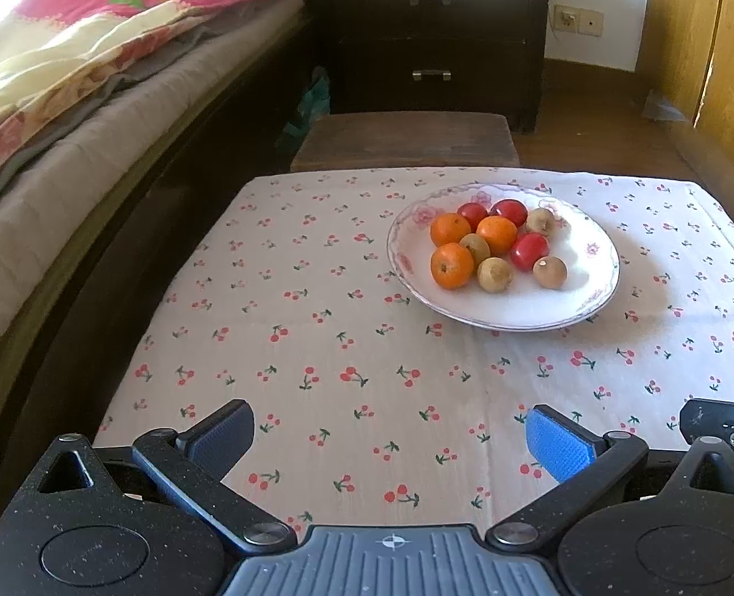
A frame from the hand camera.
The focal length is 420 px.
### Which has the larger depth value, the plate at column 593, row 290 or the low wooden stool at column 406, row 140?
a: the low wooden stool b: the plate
a

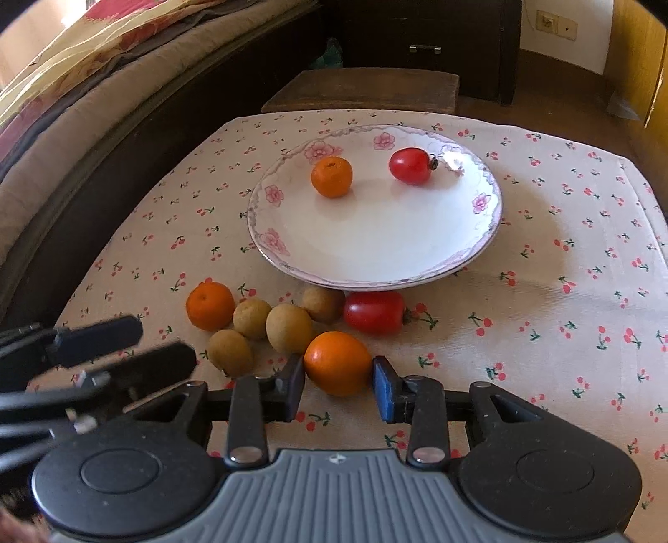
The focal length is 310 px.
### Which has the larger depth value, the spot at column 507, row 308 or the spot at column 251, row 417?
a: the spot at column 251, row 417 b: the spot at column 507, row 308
b

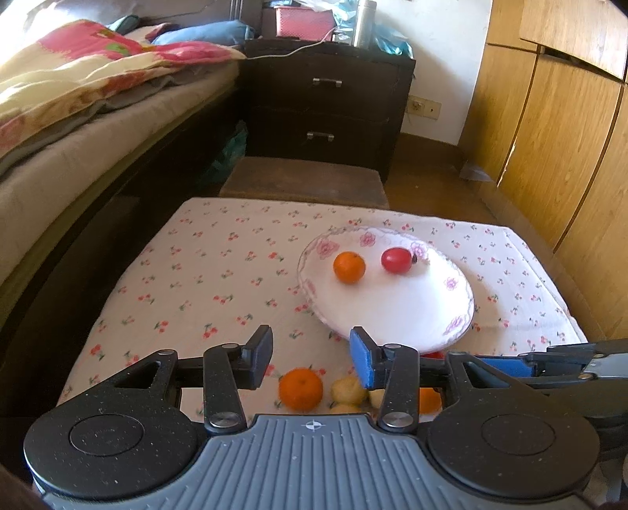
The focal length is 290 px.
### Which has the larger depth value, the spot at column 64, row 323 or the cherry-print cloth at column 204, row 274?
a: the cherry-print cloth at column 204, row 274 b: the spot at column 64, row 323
a

